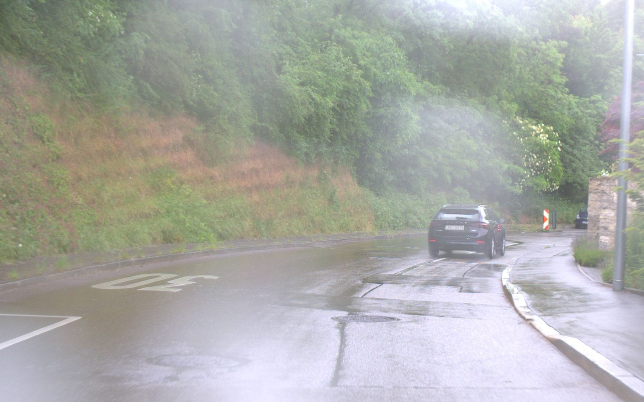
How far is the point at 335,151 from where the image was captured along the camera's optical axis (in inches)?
1915

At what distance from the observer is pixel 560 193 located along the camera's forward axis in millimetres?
78525

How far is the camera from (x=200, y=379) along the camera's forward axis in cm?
945

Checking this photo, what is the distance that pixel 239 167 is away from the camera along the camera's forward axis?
38890 millimetres

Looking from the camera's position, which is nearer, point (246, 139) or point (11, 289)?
point (11, 289)

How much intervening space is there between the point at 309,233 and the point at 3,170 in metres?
20.1

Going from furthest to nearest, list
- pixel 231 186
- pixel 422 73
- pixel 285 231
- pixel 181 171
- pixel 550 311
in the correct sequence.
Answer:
pixel 422 73, pixel 285 231, pixel 231 186, pixel 181 171, pixel 550 311

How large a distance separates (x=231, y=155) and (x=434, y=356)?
26388 millimetres

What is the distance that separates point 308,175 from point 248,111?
18.3 feet

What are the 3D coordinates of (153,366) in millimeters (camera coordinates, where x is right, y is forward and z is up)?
(-1372, 9919, -1339)

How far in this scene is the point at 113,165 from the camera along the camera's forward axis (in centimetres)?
2879

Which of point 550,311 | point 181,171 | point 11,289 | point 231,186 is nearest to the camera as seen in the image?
point 550,311

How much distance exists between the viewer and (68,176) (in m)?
26.3

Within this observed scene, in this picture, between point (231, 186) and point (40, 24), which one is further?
point (231, 186)

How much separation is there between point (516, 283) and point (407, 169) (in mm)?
37490

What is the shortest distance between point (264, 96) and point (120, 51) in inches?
395

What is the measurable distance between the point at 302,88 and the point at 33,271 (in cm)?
2518

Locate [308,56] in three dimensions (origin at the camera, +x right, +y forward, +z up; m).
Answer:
(-0.55, 48.06, 5.67)

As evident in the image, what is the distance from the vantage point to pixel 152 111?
34476 millimetres

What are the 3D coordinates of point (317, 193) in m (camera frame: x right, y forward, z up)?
(-0.16, 43.94, 0.28)

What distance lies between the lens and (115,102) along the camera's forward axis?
30.8 metres

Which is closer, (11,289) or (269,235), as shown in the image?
(11,289)

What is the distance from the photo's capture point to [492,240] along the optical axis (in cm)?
3205
